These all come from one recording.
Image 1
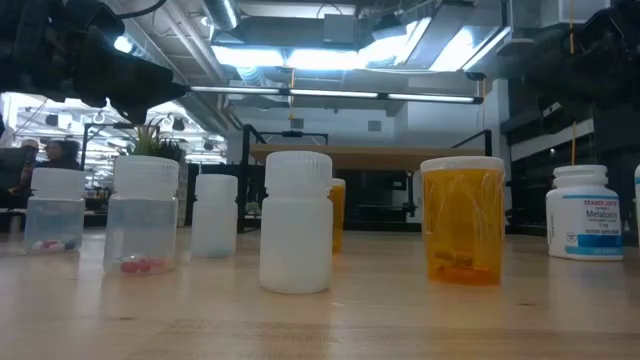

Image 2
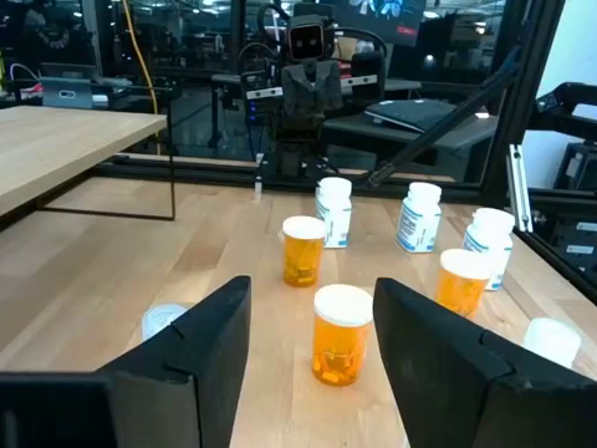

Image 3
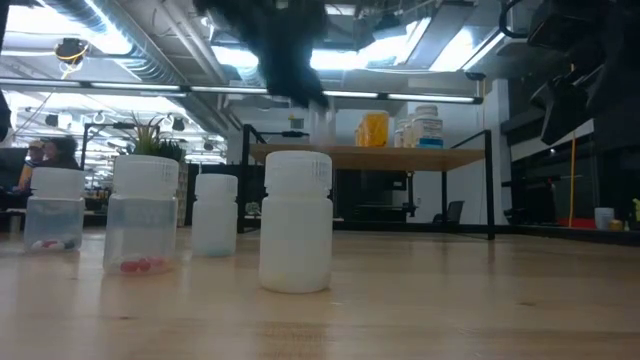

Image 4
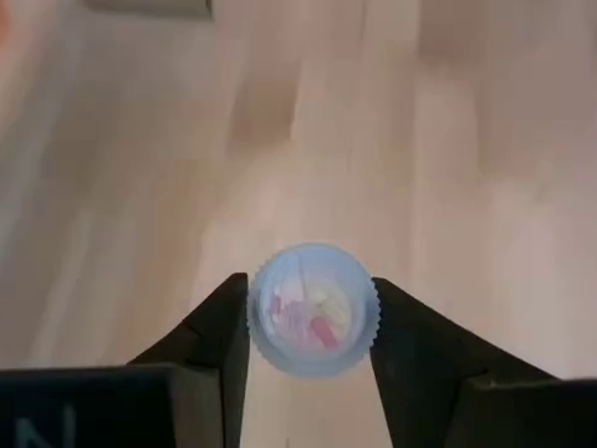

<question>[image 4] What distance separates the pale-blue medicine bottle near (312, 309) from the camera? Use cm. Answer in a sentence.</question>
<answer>That's 9.0 centimeters.</answer>
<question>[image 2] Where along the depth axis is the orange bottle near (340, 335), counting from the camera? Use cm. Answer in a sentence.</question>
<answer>The orange bottle near (340, 335) sits about 29.3 centimeters away.</answer>
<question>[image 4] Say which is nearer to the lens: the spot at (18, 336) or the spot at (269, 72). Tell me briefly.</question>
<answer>Should be the spot at (18, 336).</answer>
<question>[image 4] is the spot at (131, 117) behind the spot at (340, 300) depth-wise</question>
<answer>Yes.</answer>
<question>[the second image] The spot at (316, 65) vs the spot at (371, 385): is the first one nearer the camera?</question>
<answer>No.</answer>
